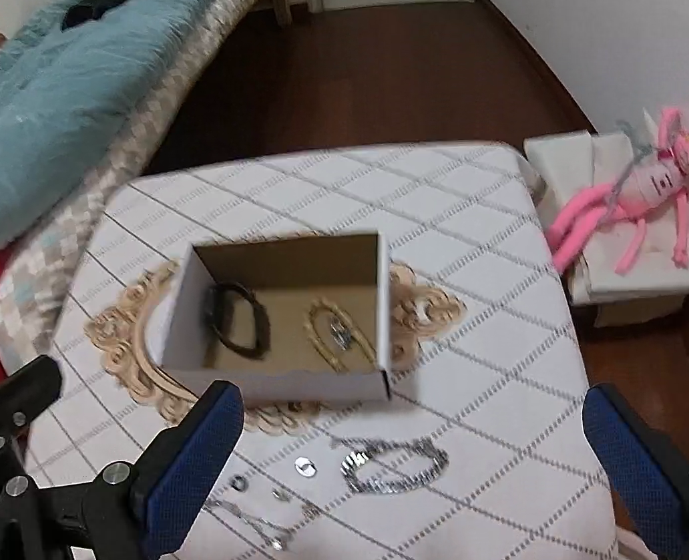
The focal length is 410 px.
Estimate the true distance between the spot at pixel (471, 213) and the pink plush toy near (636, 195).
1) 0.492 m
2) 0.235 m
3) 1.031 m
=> 1) 0.492 m
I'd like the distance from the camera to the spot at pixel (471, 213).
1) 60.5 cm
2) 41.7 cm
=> 2) 41.7 cm
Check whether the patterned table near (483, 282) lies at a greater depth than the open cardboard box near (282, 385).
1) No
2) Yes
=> 2) Yes
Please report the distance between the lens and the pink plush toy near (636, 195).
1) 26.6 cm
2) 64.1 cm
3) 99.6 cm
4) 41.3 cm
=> 2) 64.1 cm
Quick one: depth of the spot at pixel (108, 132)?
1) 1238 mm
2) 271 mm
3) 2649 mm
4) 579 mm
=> 4) 579 mm
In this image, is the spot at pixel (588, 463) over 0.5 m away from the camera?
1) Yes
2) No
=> 2) No
